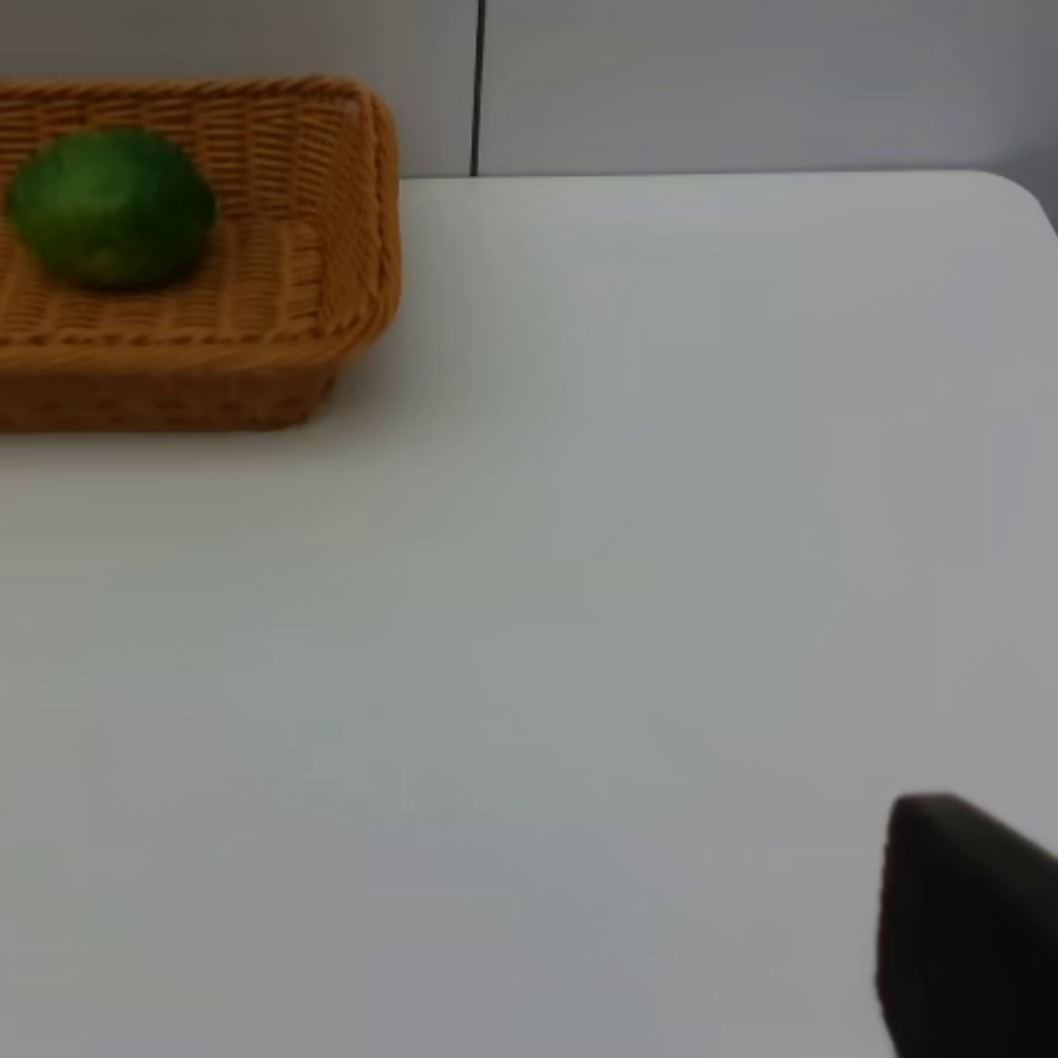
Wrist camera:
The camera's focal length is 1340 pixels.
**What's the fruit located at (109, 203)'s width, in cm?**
Somewhere near 9.2 cm.

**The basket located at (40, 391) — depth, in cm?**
The basket located at (40, 391) sits about 52.4 cm away.

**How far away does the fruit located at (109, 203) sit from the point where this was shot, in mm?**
It's roughly 578 mm from the lens.

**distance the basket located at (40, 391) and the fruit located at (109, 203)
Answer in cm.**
10.2 cm

